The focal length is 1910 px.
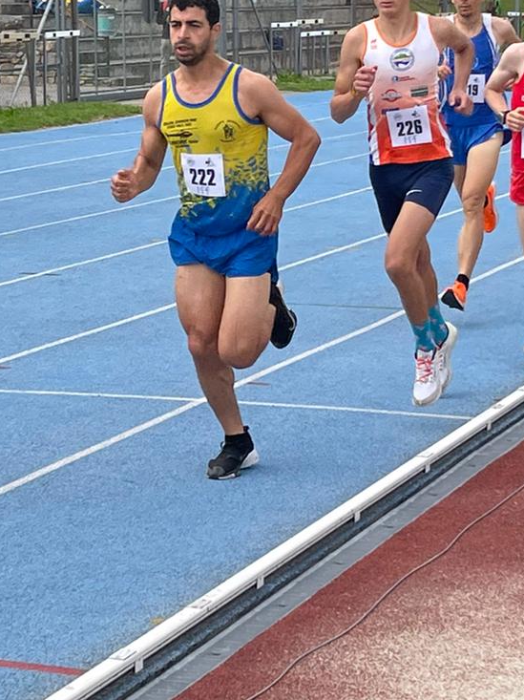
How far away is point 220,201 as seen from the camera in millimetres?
7265

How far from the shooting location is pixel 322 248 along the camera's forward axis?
1412 centimetres

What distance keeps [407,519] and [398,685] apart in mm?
1712

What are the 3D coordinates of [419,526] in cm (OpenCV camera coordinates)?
(55, 62, 673)

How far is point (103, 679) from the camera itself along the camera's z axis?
514cm

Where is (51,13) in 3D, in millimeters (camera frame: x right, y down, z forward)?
(-3092, -4921, 27849)

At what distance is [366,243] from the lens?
565 inches

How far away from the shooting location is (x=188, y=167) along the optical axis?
7.27 metres

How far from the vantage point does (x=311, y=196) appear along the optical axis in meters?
17.5

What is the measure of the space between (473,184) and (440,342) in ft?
8.99

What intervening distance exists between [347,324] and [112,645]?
18.2 ft

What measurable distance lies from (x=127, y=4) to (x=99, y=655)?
968 inches

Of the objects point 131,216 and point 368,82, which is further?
point 131,216

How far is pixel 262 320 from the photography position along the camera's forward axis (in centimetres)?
726

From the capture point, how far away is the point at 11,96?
28546 millimetres

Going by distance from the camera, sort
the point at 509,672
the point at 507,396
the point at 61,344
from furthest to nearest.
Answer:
1. the point at 61,344
2. the point at 507,396
3. the point at 509,672

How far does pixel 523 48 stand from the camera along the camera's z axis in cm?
1019

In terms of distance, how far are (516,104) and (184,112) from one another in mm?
3289

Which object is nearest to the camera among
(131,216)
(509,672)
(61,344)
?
(509,672)

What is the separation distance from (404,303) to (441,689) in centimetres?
363

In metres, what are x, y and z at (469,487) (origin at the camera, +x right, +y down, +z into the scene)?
(0.79, 0.52, 7.26)

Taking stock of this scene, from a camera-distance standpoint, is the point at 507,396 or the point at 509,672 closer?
the point at 509,672

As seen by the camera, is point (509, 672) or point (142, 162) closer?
point (509, 672)
